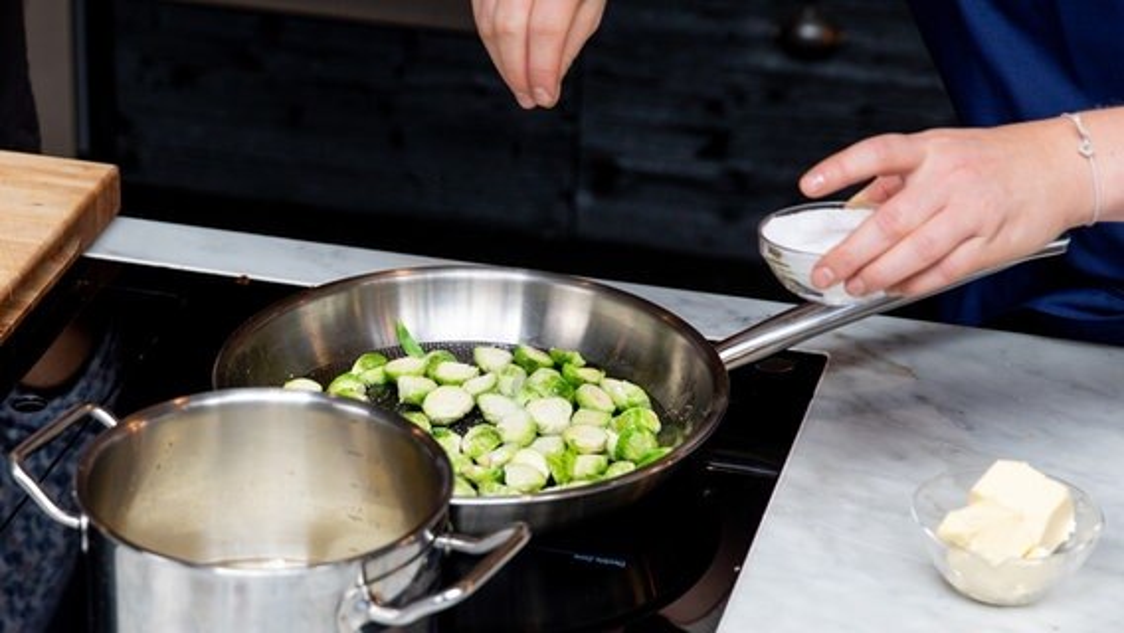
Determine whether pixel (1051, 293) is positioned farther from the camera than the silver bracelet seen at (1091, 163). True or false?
True
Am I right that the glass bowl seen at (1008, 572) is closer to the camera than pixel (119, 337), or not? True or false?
True
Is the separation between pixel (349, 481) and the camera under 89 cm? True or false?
False
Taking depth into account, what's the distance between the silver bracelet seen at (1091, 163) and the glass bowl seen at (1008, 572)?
Roughly 241 mm
